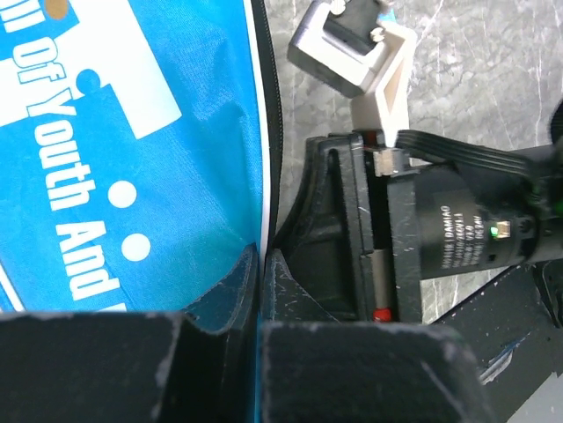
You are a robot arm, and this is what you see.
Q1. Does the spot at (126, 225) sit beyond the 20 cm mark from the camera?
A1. no

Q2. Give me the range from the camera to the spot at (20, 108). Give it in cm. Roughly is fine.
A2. 16 cm

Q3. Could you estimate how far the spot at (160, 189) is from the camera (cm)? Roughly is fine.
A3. 15 cm

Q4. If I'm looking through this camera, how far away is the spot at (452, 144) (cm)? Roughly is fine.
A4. 15 cm

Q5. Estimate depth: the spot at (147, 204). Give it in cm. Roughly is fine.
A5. 15 cm

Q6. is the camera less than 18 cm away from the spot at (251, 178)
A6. yes

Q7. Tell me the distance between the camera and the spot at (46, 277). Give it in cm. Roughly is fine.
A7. 15 cm

